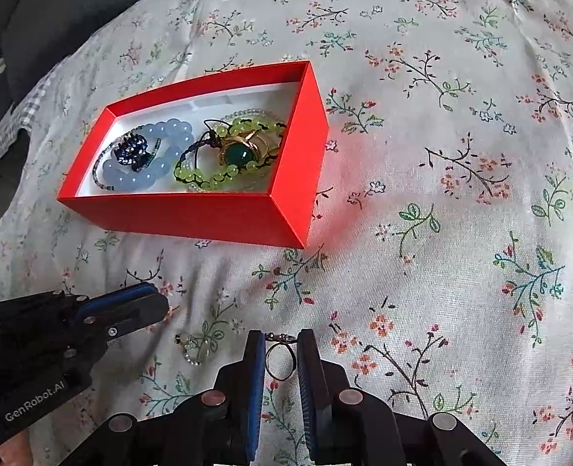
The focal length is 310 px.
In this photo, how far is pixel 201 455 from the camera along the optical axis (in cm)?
5.5

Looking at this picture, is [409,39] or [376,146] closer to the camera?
[376,146]

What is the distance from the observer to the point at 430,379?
11.8 centimetres

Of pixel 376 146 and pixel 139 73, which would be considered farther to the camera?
pixel 139 73

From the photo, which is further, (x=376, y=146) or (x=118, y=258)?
(x=118, y=258)

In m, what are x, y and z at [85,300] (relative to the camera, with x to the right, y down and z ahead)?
(-0.118, 0.037, 0.148)

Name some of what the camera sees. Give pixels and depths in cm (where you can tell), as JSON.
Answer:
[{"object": "small beaded earring", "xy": [195, 350], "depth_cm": 16.3}, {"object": "thin hoop ring", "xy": [279, 361]}, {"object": "red box", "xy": [201, 215], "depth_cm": 15.3}]

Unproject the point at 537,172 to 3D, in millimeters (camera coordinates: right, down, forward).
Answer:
(148, -40, 133)

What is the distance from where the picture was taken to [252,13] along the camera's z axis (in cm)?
26.7

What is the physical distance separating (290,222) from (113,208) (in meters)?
0.115

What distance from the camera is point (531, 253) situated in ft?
0.393

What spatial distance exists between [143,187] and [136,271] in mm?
62

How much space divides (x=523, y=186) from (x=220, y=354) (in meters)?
0.198

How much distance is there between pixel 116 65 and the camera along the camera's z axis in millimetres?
353

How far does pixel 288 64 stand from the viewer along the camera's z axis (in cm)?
15.6

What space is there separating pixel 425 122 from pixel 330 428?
178mm

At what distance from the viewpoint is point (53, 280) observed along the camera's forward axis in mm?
226

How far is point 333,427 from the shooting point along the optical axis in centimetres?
6.8
